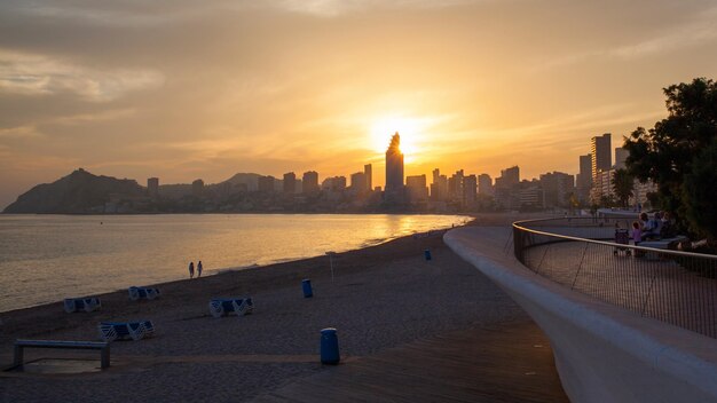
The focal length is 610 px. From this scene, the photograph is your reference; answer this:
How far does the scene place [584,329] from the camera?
3.84m

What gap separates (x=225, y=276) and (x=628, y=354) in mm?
40721

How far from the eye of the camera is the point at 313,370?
1093cm

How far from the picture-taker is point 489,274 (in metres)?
6.53

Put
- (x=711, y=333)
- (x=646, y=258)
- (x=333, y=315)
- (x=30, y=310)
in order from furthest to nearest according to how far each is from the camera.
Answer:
(x=30, y=310), (x=333, y=315), (x=646, y=258), (x=711, y=333)

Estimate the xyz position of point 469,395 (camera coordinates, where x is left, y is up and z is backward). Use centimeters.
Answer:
(-153, -268, -840)

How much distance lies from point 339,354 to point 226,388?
233 cm

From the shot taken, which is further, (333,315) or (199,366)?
(333,315)

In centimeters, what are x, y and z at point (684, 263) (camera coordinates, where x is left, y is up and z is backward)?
(-219, -42, -409)

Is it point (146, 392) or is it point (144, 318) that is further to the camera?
point (144, 318)

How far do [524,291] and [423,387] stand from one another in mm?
4315

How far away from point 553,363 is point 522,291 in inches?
208

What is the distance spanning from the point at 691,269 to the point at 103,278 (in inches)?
1908

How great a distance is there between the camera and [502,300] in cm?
1845

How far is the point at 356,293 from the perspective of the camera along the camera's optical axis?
24719mm

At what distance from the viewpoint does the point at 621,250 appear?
5.44 metres

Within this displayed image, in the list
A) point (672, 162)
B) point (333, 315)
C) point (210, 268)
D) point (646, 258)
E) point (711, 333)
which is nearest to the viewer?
point (711, 333)

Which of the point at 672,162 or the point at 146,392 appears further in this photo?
the point at 672,162

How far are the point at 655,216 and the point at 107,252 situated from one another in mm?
68100

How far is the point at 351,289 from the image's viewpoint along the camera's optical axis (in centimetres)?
2667

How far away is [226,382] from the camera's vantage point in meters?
10.7

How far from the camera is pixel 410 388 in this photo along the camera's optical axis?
8891mm

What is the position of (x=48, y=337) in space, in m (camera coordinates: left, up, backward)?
(10.69, -4.69, -20.98)
